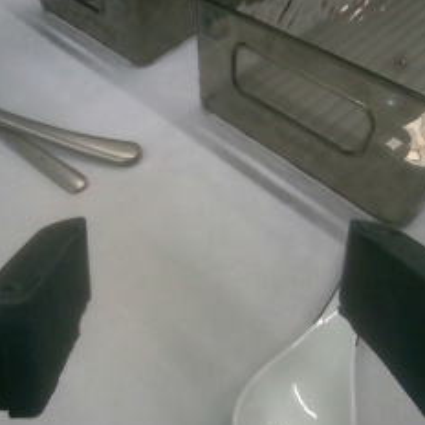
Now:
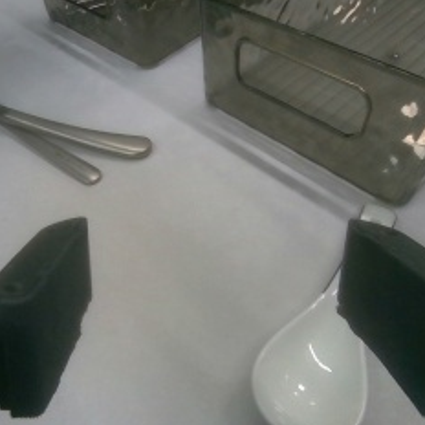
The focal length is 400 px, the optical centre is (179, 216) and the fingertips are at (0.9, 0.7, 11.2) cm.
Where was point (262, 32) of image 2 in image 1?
[260, 37]
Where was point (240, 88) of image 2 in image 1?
[236, 94]
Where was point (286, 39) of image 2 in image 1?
[284, 47]
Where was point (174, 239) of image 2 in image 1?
[162, 255]
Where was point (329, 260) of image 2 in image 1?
[324, 286]
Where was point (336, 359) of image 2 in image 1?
[321, 401]
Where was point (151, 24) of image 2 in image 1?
[146, 19]
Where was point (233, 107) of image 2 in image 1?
[228, 112]
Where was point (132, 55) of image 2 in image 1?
[126, 52]
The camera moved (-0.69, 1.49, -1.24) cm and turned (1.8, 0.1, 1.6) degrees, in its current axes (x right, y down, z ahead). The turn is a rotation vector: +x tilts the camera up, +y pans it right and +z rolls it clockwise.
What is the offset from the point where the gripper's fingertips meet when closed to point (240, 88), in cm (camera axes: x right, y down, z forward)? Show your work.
Match in image 1: (236, 94)
Lens distortion: small
Corrected for the turn = (236, 94) rotated by (-1.8, -0.1, -1.6) degrees = (232, 106)
Shift in y = 106 - 88 = 18 px
Pixels from centre = 106 - 216 = -110 px
Depth = (focal length * move down - pixels from centre * move ahead) / shift = (400 * 1.49 - (-110) * (-1.24)) / 18 = (596 - 136.4) / 18 = 459.6 / 18 = 25.5 cm
Right of the camera = (x - centre x) * depth / focal length = (240 - 179) * 25.5 / 400 = 3.9 cm
Down from the camera = (y - centre y) * depth / focal length = (88 - 216) * 25.5 / 400 = -8.2 cm
Offset = (right, down, depth) - fingertips = (3.9, -8.2, 25.5) - (0.9, 0.7, 11.2) = (3.0, -8.9, 14.3) cm
Between the fingers? no
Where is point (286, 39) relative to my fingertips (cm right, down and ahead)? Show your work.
Match in image 1: (284, 47)
Lens distortion: small
Corrected for the turn = (284, 47) rotated by (-1.8, -0.1, -1.6) degrees = (277, 59)
Shift in y = 59 - 39 = 20 px
Pixels from centre = 59 - 216 = -157 px
Depth = (focal length * move down - pixels from centre * move ahead) / shift = (400 * 1.49 - (-157) * (-1.24)) / 20 = (596 - 194.68) / 20 = 401.32 / 20 = 20.1 cm
Right of the camera: about 5.5 cm
Down from the camera: about -9.0 cm
Offset = (right, down, depth) - fingertips = (5.5, -9.0, 20.1) - (0.9, 0.7, 11.2) = (4.6, -9.7, 8.9) cm
Between the fingers? no
